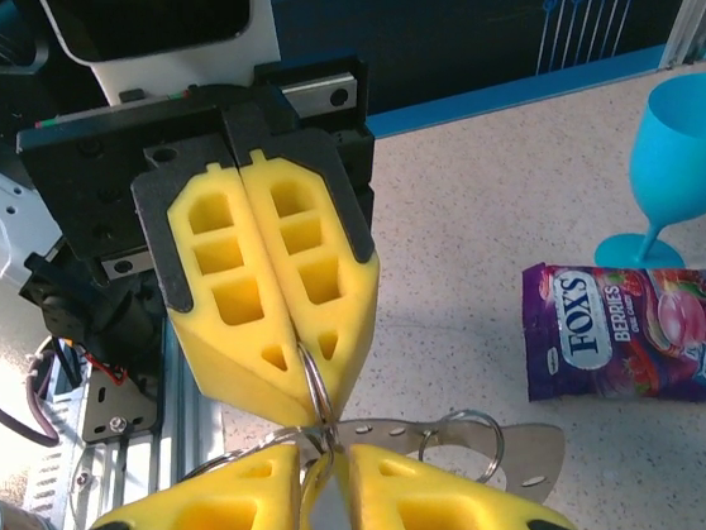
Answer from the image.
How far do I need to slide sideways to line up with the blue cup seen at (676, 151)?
Taken left-right from the claw, the blue cup seen at (676, 151) is located 24.0 cm right.
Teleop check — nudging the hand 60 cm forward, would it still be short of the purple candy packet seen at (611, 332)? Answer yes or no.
No.
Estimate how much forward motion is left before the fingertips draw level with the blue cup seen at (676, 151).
Moving straight along its axis, the tool tip reaches the level of the blue cup seen at (676, 151) after 27.1 cm.
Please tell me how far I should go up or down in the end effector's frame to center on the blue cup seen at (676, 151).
The TCP, moving up or down in the tool frame to center on the blue cup seen at (676, 151), needs to go 0.7 cm up.
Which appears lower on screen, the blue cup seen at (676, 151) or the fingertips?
The fingertips are lower in the photo.
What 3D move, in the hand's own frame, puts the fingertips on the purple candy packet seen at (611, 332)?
Measured from the fingertips in the gripper's own frame, the purple candy packet seen at (611, 332) lies 23.0 cm right, 13.2 cm down and 26.5 cm forward.
